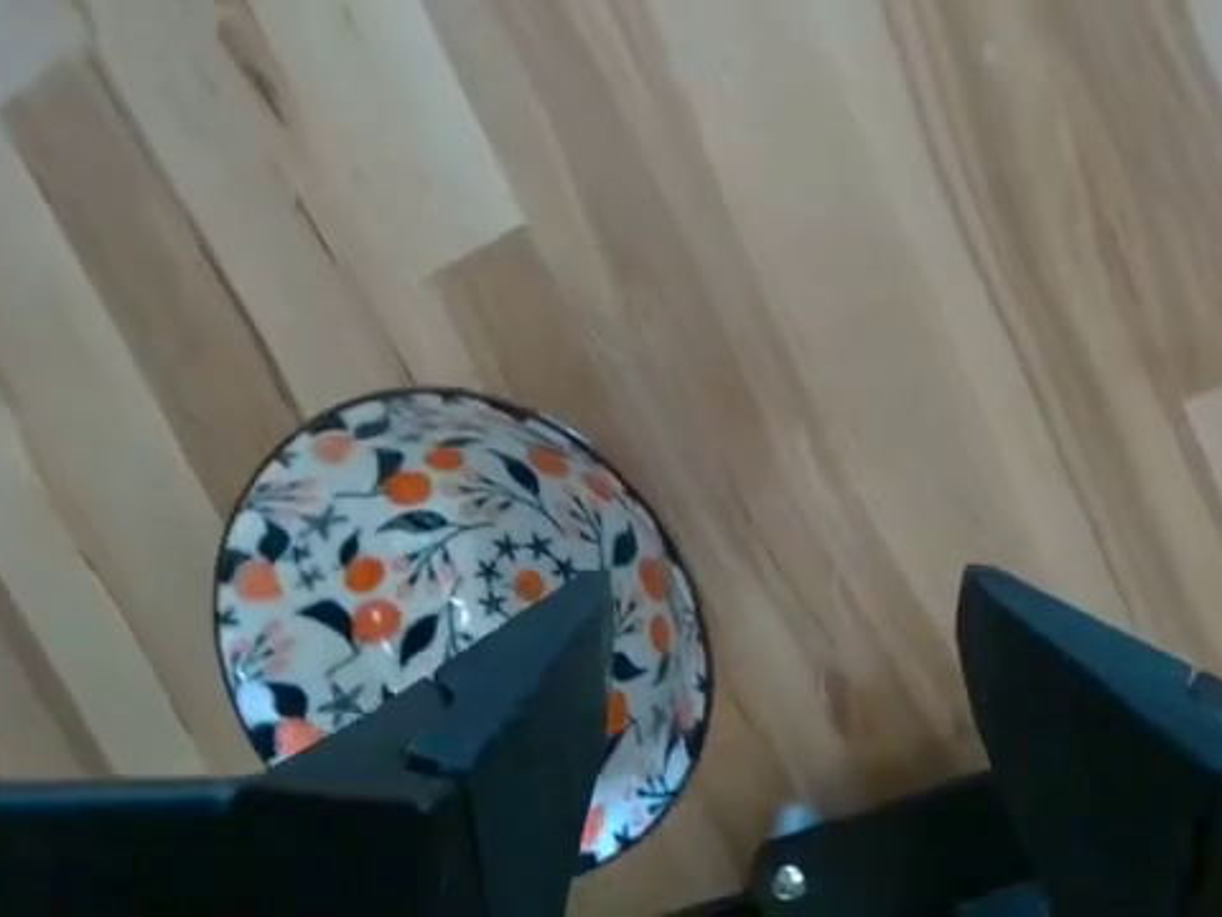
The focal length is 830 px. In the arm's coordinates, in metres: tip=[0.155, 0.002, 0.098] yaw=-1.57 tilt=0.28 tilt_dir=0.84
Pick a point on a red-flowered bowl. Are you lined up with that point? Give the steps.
Red-flowered bowl: at (434, 505)
Spot straight below the gripper: (849, 460)
Error right in the picture ≈ -0.097 m
Error up in the picture ≈ -0.008 m
Picture right, in the arm's axes = (cos(yaw), sin(yaw)) = (cos(-1.57), sin(-1.57)) = (0.001, -1.000)
Picture up, in the arm's axes = (-sin(yaw), cos(yaw)) = (1.000, 0.001)
Move = error right × picture right + error up × picture up = -0.097 × (0.001, -1.000) + (-0.008) × (1.000, 0.001) = (-0.008, 0.097) m
Target = tip + move = (0.155, 0.002) + (-0.008, 0.097) = (0.147, 0.099) m
Length of the move = √((-0.008)² + 0.097²) = 0.097 m
Lined up (within 0.02 m)? 0.097 ≥ 0.02, so no
